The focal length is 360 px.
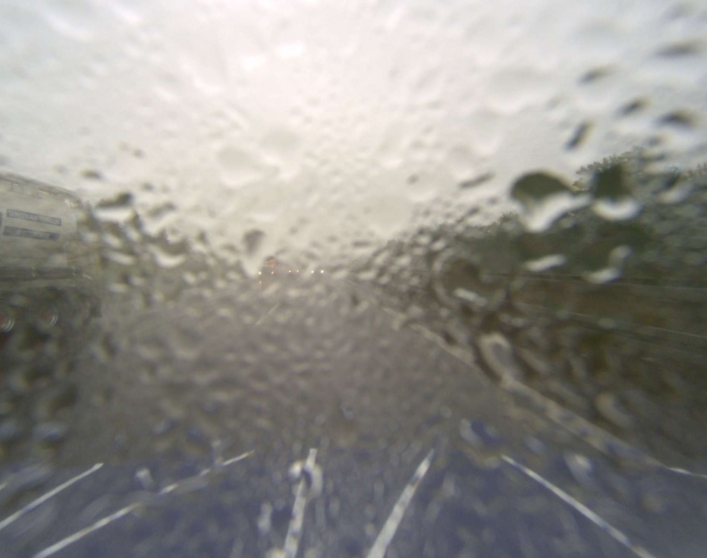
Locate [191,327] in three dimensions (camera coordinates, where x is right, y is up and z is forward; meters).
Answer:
(-4.66, -1.39, 9.71)

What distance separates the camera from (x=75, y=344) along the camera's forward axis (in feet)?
22.9

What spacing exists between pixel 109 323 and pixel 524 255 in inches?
2017

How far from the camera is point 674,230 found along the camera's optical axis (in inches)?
1294

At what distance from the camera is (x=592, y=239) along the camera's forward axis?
41.6 meters

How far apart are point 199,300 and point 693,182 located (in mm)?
40782

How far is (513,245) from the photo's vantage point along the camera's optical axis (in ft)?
179

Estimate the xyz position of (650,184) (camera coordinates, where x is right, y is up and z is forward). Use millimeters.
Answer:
(26309, 8551, 35454)

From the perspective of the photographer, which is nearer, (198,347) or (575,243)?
(198,347)

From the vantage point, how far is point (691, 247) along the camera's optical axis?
3035cm

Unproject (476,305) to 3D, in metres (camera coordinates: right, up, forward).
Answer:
(2.90, -0.63, 9.15)

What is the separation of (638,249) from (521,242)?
1775 centimetres

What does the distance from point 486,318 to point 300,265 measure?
56779mm

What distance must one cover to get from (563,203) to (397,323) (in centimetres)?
5488

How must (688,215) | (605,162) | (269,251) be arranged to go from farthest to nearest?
(269,251), (605,162), (688,215)

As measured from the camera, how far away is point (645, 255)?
34.9 metres

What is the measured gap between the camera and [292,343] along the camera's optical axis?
24.7 feet

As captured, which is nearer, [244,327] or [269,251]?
[244,327]

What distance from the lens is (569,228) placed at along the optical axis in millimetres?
44681

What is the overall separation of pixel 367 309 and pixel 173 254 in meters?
45.6

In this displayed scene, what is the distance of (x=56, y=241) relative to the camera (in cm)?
806

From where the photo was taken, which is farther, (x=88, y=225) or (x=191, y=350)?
(x=88, y=225)

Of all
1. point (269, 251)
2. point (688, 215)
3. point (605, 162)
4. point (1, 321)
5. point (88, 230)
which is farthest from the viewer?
point (269, 251)
